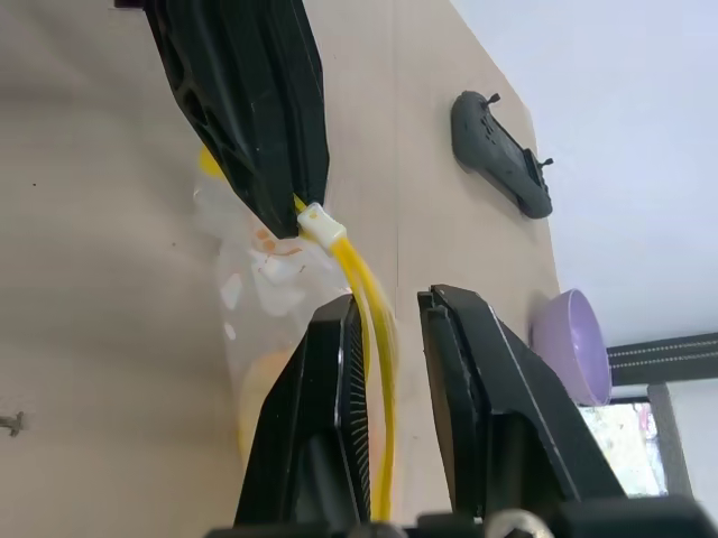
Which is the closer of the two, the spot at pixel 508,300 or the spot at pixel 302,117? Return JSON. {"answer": "spot at pixel 302,117"}
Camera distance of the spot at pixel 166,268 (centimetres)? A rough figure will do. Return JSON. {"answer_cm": 19}
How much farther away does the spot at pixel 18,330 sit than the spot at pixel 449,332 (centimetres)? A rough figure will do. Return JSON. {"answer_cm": 7}
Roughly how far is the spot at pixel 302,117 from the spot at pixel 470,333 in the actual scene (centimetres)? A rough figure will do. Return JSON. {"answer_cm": 7}
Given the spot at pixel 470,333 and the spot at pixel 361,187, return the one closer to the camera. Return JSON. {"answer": "spot at pixel 470,333"}
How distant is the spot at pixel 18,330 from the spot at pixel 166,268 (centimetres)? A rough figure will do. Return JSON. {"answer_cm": 6}
